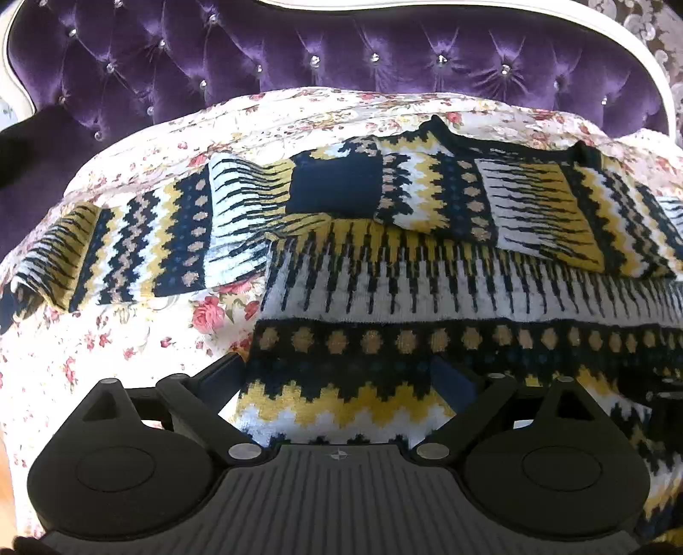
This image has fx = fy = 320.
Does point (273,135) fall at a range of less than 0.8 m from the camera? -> yes
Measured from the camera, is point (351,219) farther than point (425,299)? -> yes
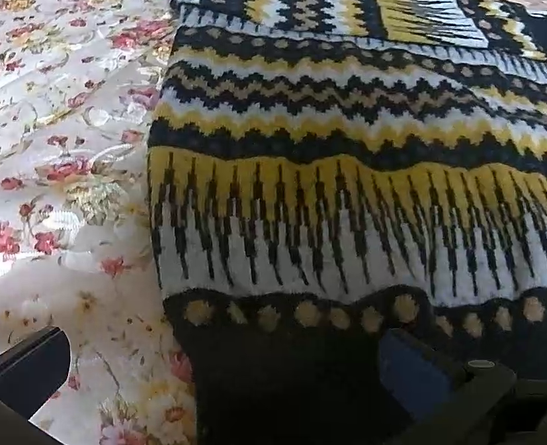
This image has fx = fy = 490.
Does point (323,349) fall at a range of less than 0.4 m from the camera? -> yes
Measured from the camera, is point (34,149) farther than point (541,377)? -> yes
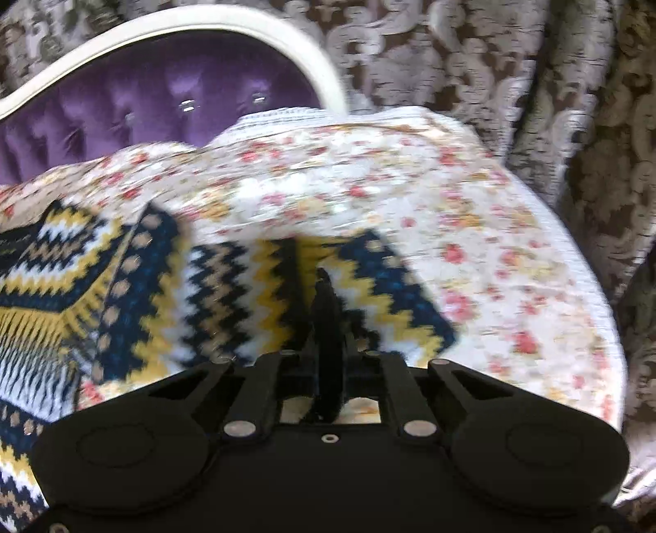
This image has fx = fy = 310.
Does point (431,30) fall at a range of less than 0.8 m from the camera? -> yes
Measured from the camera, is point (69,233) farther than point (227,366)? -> yes
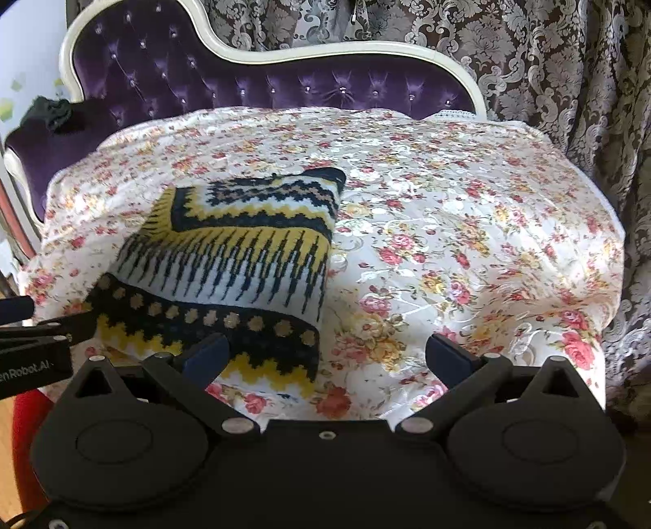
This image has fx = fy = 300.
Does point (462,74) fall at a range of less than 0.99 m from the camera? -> yes
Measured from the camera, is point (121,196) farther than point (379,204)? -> yes
